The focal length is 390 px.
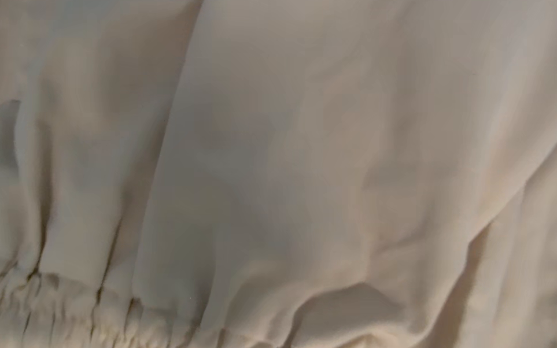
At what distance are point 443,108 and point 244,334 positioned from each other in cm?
10.9

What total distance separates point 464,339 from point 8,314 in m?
0.183

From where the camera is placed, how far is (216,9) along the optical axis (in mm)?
151

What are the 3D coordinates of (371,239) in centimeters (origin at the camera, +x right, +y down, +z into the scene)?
(3.7, 2.5, 15.2)

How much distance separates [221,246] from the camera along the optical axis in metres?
0.144

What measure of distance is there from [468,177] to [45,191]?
15.7 centimetres

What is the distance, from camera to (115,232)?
0.471 feet

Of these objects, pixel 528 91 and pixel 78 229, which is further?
pixel 528 91

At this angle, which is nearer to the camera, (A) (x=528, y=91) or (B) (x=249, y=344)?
(B) (x=249, y=344)

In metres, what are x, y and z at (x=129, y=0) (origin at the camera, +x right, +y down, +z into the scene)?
(-0.052, -0.054, 0.147)

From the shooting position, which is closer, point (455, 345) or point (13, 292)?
point (13, 292)

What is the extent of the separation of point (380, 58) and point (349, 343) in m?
0.104

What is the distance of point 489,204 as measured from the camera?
16.1 centimetres

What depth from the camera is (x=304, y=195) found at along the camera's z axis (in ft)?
0.489

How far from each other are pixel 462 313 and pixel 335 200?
0.074 meters

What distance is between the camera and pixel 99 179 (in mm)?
144

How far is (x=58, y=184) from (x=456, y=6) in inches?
6.23

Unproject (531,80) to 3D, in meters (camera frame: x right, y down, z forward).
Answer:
(0.098, -0.032, 0.161)

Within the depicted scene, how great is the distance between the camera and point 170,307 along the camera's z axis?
0.457ft

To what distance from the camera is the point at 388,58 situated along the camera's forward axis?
0.160 metres

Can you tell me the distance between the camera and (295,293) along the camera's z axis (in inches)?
5.68
